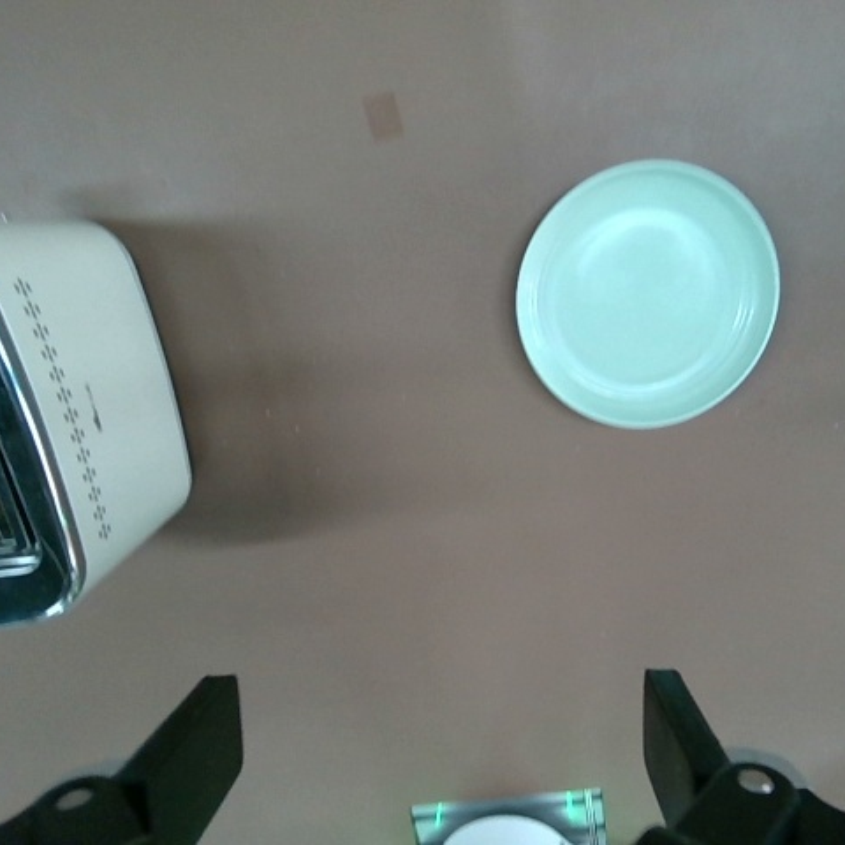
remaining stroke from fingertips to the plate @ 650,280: 15 in
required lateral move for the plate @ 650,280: right
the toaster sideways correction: 10 in left
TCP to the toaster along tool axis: 9 in
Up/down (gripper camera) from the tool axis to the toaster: up
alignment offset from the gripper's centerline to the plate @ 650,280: 5 in right, 6 in up
